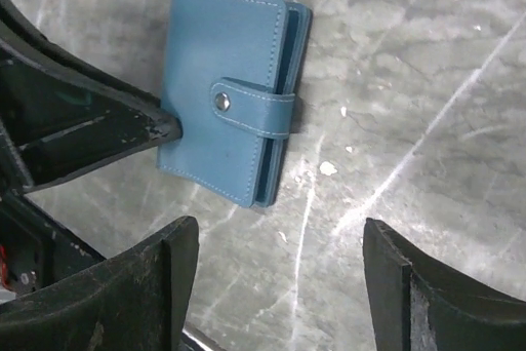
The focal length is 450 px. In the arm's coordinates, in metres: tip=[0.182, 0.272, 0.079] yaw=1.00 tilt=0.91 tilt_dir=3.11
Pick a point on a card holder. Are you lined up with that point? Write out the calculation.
Card holder: pixel (239, 32)
Spot straight below the gripper: (369, 198)
Gap right in the picture ≈ -0.060 m
Gap up in the picture ≈ 0.079 m
Picture right, in the arm's axes = (cos(yaw), sin(yaw)) = (cos(1.00), sin(1.00)) = (0.540, 0.841)
Picture up, in the arm's axes = (-sin(yaw), cos(yaw)) = (-0.841, 0.540)
Move = gap right × picture right + gap up × picture up = -0.060 × (0.540, 0.841) + 0.079 × (-0.841, 0.540) = (-0.099, -0.008) m
Target = tip + move = (0.182, 0.272) + (-0.099, -0.008) = (0.083, 0.264) m
Length of the move = √((-0.099)² + (-0.008)²) = 0.099 m
Lined up (within 0.02 m)? 0.099 ≥ 0.02, so no
